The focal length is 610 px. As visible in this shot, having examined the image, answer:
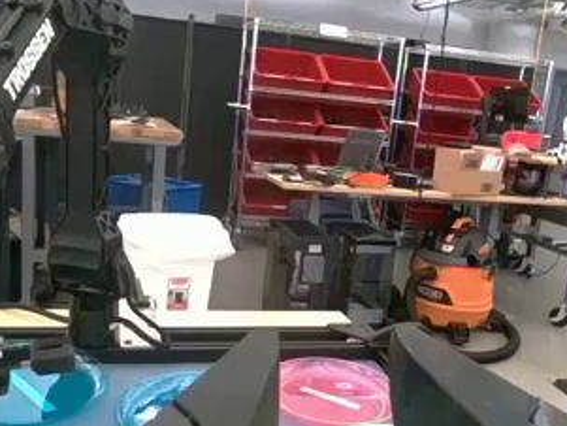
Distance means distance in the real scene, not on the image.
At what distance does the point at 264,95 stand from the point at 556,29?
279.9cm

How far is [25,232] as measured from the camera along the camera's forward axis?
2.827 meters

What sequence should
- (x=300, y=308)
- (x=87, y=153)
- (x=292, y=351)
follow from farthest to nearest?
1. (x=300, y=308)
2. (x=292, y=351)
3. (x=87, y=153)

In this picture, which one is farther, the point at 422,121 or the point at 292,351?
the point at 422,121

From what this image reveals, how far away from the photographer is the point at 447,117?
15.961 feet

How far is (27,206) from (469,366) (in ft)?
9.738

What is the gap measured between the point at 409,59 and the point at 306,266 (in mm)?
2824

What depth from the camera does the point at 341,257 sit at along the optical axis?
310.3 cm

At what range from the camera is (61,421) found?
57.2 cm

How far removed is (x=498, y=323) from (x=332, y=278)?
40.83 inches

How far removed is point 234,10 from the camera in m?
5.329

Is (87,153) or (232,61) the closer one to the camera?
(87,153)

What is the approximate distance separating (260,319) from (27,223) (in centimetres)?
225.0

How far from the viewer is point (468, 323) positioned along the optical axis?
10.438ft

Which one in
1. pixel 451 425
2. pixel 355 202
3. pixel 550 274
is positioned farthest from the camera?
pixel 550 274

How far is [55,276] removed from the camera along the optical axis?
0.674 meters

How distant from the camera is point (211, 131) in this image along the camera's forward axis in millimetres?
4727

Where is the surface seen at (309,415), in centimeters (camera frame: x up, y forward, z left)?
(-21.2, 62.8, -2.7)

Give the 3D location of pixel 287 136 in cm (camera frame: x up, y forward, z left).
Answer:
(58.4, 477.3, -2.5)

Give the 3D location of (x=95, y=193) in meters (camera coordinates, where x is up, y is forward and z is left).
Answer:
(0.021, 0.665, 0.206)

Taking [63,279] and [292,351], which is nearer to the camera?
[63,279]

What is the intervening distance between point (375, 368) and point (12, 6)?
22.49 inches

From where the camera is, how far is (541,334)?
3419 mm
